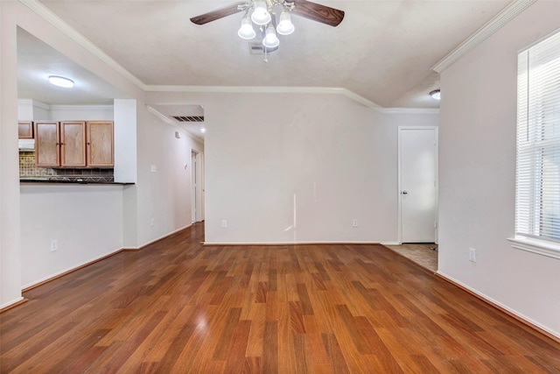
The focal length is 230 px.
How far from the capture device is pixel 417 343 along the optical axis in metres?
1.48

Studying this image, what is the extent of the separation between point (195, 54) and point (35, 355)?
3.03 m

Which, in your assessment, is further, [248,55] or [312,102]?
[312,102]

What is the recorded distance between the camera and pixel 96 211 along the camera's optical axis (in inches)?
124

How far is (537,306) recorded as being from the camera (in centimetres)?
164

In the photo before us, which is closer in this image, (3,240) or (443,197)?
(3,240)

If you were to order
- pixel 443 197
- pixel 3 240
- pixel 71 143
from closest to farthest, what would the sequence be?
pixel 3 240, pixel 443 197, pixel 71 143

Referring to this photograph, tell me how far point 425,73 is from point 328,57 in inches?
51.6

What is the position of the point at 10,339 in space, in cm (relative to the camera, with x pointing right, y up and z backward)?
(-176, -99, -150)

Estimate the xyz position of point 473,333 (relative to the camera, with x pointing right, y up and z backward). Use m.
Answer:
(1.33, -1.00, -1.58)

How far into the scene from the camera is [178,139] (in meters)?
5.27

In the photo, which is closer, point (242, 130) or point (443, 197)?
point (443, 197)

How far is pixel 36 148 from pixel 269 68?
398cm

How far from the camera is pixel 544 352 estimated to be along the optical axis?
4.60ft

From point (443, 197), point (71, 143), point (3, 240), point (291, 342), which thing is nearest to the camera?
point (291, 342)

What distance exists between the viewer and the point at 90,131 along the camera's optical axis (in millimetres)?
3686

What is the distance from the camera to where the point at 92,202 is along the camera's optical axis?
3.07m

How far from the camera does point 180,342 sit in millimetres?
1493

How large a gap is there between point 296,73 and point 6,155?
124 inches

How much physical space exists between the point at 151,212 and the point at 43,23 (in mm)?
2738

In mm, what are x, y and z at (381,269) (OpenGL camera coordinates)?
(1241, -1001, -2807)

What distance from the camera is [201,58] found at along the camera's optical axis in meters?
2.91

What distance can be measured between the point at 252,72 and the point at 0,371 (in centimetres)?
352
